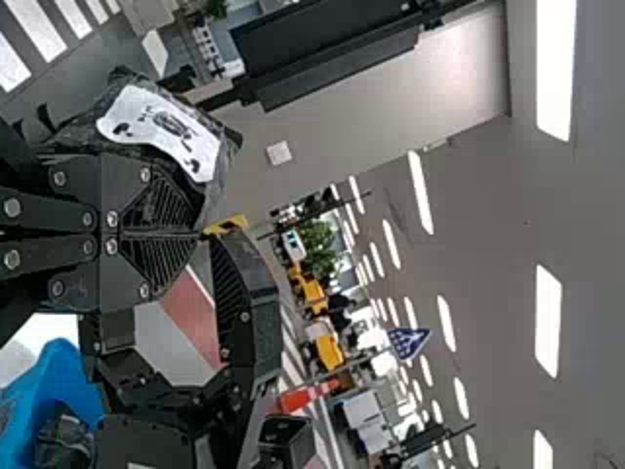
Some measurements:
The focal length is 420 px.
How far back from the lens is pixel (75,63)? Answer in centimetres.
329.7

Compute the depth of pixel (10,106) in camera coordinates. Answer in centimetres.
220.4

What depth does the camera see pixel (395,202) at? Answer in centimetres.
694.2

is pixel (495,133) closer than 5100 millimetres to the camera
yep

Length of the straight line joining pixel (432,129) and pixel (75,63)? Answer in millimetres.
2748

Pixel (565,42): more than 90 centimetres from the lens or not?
yep

